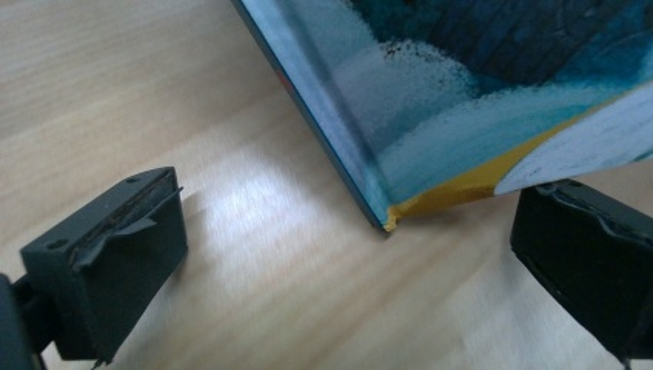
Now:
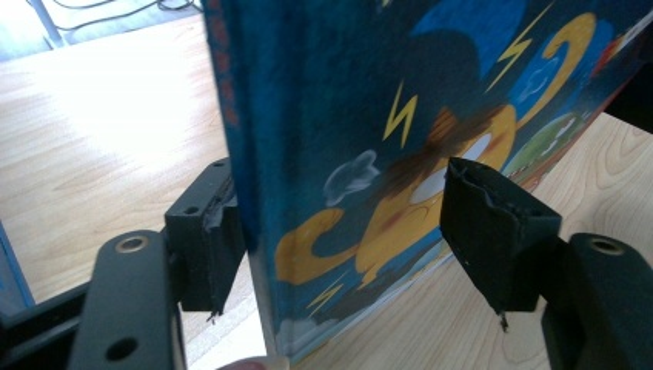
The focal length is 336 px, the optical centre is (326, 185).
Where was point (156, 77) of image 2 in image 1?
out of view
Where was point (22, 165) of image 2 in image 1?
out of view
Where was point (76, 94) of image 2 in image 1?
out of view
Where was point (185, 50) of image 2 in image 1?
out of view
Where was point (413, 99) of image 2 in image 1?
moved
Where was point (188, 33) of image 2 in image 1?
out of view
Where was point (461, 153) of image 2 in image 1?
moved
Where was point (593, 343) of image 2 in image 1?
on the gripper
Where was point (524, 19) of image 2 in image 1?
moved
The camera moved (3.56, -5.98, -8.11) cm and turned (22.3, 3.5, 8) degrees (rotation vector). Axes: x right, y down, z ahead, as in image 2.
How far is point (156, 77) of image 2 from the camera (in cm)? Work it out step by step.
In image 1: out of view, so can't triangulate
Depth by eye ≈ 35.1 cm
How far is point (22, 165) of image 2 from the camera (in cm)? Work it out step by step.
In image 1: out of view, so can't triangulate
Depth by eye ≈ 25.8 cm
